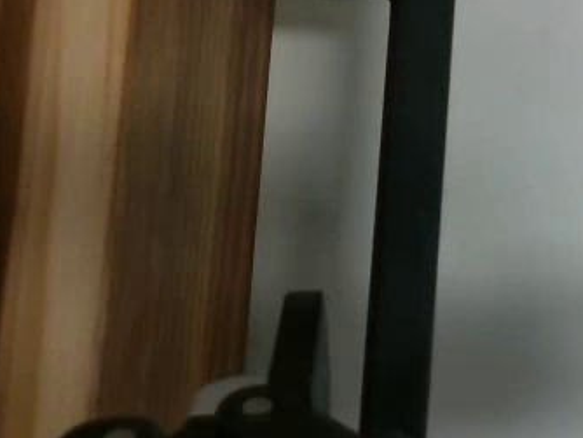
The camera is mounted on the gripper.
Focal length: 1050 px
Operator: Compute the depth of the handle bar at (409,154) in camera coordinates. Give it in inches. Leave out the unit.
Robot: 9.4
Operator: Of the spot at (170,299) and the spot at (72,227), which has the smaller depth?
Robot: spot at (72,227)
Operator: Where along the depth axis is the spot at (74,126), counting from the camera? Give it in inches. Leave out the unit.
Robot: 7.6
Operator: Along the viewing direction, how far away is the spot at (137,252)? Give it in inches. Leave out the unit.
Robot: 8.2
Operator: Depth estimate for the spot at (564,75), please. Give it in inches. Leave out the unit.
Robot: 11.3
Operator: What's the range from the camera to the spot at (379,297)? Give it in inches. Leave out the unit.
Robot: 9.4
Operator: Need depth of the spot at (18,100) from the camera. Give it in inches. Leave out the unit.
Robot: 7.4
